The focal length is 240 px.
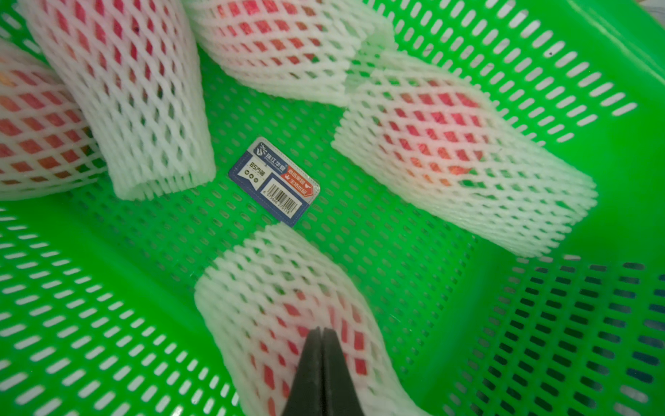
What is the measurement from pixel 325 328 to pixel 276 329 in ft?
0.08

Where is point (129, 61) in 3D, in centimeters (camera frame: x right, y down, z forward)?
(-9.0, -6.1, 10.4)

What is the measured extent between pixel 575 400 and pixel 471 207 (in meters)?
0.09

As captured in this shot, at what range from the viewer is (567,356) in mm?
123

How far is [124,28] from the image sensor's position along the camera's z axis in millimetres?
102

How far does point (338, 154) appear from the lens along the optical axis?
0.566 feet

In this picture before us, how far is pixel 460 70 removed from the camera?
145 mm

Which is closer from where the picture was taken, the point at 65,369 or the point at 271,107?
the point at 65,369

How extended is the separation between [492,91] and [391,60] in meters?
0.07

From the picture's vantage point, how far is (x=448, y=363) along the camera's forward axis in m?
0.16

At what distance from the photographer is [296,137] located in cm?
16.9

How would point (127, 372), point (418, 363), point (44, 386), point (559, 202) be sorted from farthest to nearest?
point (418, 363) → point (559, 202) → point (127, 372) → point (44, 386)

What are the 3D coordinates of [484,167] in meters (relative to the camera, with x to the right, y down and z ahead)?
(0.075, -0.019, 0.123)

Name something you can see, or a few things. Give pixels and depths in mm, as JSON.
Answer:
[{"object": "label", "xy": [274, 181], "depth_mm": 161}]

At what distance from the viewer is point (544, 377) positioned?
12.5 centimetres

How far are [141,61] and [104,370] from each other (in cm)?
12.6

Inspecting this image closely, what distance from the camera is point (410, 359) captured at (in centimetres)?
16.6

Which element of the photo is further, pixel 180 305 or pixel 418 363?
pixel 418 363
